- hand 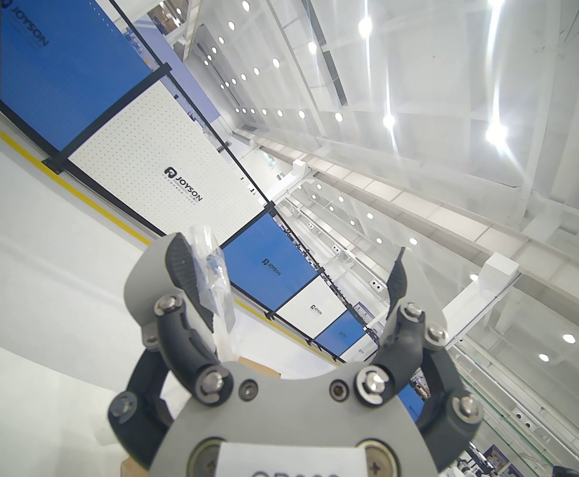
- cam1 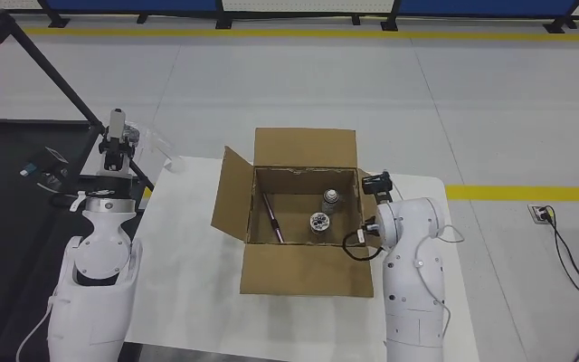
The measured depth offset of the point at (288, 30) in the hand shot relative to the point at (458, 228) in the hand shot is 1.39 m.
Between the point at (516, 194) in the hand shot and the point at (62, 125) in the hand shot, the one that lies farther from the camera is the point at (516, 194) in the hand shot.
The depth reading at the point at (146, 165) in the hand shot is 1.81 m.
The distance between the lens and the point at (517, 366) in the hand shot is 8.98 m.
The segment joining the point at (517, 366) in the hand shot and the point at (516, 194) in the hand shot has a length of 8.30 m.
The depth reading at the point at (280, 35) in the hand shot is 9.71 m.
